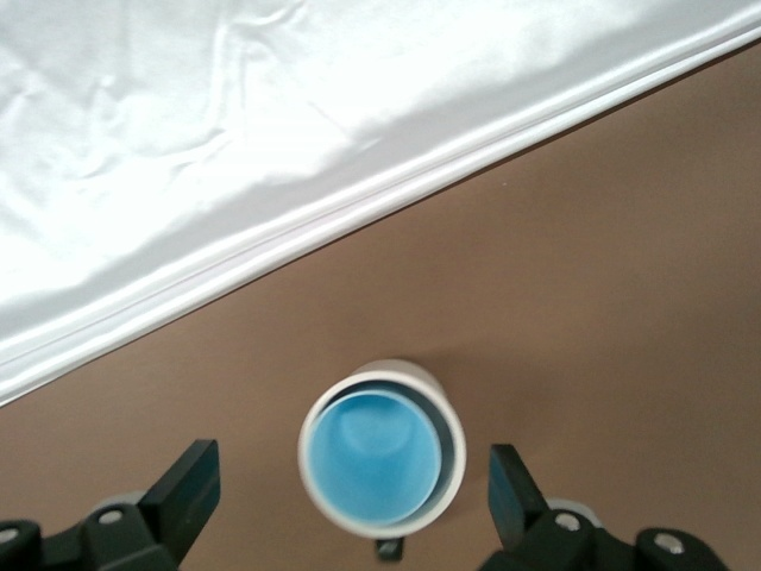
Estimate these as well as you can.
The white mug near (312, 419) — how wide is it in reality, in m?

0.094 meters

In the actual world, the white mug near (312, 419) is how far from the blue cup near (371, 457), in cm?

6.4 centimeters

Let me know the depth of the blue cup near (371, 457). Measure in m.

0.306 meters

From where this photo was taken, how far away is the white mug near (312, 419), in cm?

26.6 centimeters

